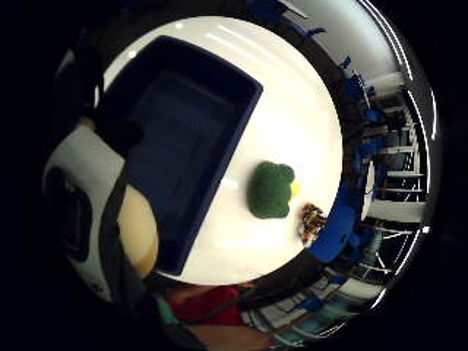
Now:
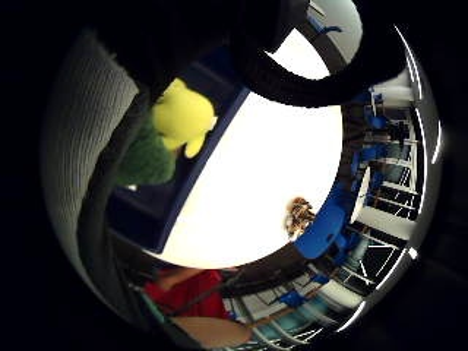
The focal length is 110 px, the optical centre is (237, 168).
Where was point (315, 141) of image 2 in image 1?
[316, 147]
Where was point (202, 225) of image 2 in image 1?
[218, 244]
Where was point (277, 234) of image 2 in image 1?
[291, 243]
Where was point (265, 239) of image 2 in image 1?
[280, 249]
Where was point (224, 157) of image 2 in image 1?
[233, 176]
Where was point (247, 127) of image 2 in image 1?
[252, 145]
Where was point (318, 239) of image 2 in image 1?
[331, 241]
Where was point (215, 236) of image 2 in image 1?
[231, 253]
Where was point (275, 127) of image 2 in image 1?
[277, 141]
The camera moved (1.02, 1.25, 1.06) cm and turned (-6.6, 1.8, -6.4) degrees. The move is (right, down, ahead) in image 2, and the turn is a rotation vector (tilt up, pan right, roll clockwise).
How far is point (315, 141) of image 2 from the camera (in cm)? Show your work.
In image 1: (316, 147)
Lens distortion: too large to triangulate
Depth ~ 36.4 cm
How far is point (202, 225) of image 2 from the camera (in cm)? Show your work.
In image 1: (218, 244)
Lens distortion: too large to triangulate
Depth ~ 23.6 cm
